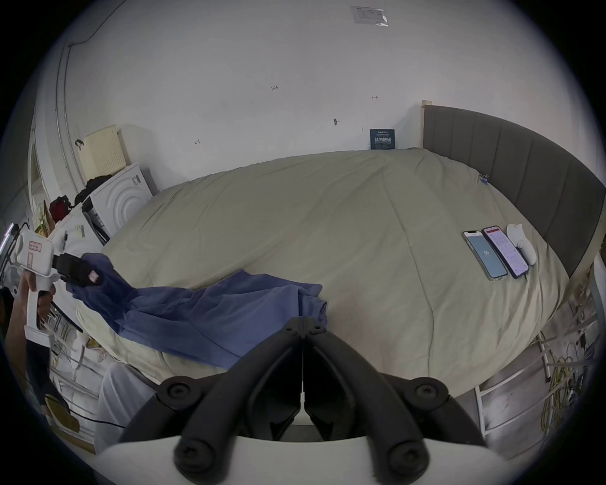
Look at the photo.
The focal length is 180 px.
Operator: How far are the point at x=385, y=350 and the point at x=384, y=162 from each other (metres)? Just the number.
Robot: 0.747
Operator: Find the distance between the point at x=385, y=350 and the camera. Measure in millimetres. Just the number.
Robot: 199
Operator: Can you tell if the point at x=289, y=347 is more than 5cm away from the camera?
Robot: Yes
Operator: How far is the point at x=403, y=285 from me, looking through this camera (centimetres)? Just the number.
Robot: 26.8
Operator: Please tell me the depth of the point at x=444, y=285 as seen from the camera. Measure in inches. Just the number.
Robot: 9.7
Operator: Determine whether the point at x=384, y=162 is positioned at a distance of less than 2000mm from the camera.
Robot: Yes
